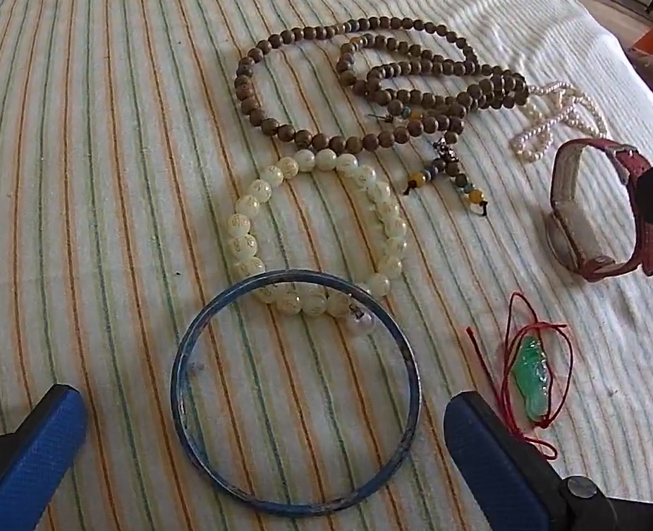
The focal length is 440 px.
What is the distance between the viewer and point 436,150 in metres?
0.164

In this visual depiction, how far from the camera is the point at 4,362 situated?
0.319 feet

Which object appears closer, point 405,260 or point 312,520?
point 312,520

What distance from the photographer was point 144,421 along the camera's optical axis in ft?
0.338

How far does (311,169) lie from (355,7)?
0.125m

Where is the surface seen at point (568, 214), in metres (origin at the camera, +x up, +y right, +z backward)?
(0.022, 0.108, -0.172)

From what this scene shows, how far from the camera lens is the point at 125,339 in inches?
4.37

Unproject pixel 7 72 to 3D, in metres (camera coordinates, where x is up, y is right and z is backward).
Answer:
(0.089, -0.140, -0.142)

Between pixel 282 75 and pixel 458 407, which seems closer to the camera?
pixel 458 407

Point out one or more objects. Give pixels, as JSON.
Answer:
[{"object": "blue bangle", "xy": [293, 390]}]

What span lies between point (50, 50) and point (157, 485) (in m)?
0.188

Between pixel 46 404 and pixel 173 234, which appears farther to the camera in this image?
pixel 173 234

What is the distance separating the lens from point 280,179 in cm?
14.3

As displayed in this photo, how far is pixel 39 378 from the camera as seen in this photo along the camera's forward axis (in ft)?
0.324

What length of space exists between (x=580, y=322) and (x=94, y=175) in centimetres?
19.2

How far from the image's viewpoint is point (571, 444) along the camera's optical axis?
131mm

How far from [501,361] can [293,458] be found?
7.7 centimetres

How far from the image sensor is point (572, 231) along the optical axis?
0.168 meters
